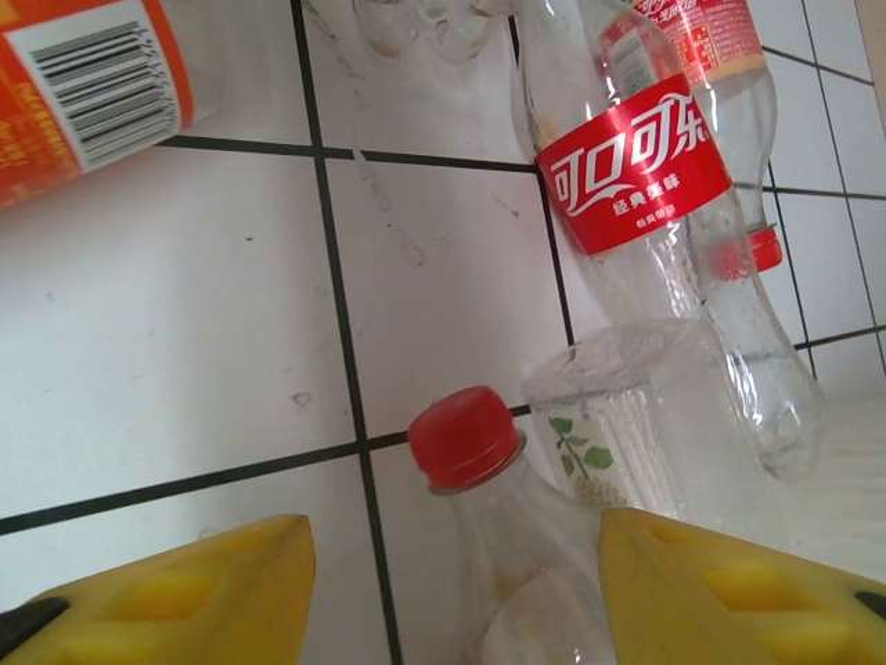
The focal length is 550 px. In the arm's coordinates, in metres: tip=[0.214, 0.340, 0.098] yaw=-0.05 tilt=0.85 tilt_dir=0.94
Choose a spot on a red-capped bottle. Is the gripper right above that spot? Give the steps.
Red-capped bottle: at (479, 471)
Going straight down, the gripper lands at: (302, 508)
Offset right in the image ≈ 0.035 m
Offset up in the image ≈ 0.010 m
Image right, in the arm's axes = (cos(yaw), sin(yaw)) = (cos(-0.05), sin(-0.05)) = (0.999, -0.050)
Image up, in the arm's axes = (-sin(yaw), cos(yaw)) = (0.050, 0.999)
Move = offset right · image right + offset up · image up = 0.035 · (0.999, -0.050) + 0.010 · (0.050, 0.999) = (0.035, 0.008) m
Target = tip + move = (0.214, 0.340) + (0.035, 0.008) = (0.249, 0.348) m
Length of the move = √(0.035² + 0.008²) = 0.036 m
Lined up (within 0.02 m)? 0.036 ≥ 0.02, so no
